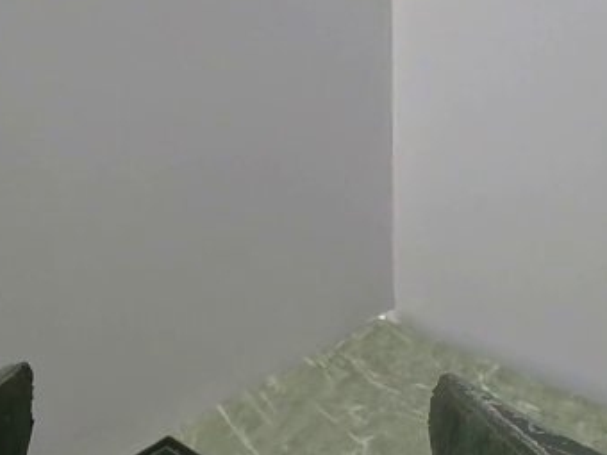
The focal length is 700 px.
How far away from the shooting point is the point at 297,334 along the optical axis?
995 millimetres

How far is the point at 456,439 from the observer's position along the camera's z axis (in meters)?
0.125

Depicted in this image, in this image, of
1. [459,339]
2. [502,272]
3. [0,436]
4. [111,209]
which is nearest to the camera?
[0,436]

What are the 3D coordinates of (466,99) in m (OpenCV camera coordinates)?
(0.209, -0.163, 0.938)

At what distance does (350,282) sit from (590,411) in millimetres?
370

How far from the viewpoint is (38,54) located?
2.163 ft

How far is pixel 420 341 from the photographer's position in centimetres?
104.1

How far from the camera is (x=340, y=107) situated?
0.955m

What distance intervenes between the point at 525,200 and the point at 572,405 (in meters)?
0.264

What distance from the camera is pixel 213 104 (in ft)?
2.662

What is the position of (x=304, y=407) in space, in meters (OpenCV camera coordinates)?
(0.001, 0.236, 0.898)

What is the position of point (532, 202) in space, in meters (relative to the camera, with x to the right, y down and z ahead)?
(0.288, -0.029, 0.910)

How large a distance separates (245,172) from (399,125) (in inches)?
10.89

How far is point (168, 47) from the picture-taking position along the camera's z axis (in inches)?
29.74

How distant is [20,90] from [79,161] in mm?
91

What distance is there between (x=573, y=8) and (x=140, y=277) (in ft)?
1.850

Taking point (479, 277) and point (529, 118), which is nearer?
point (529, 118)

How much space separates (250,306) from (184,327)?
10.6cm

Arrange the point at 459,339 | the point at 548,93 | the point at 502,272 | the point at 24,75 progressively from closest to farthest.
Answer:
1. the point at 24,75
2. the point at 548,93
3. the point at 502,272
4. the point at 459,339

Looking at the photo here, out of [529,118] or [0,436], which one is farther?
[529,118]

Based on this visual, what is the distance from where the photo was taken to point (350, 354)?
101.9cm

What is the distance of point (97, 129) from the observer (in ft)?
2.351

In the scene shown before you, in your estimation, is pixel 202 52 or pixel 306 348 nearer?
pixel 202 52
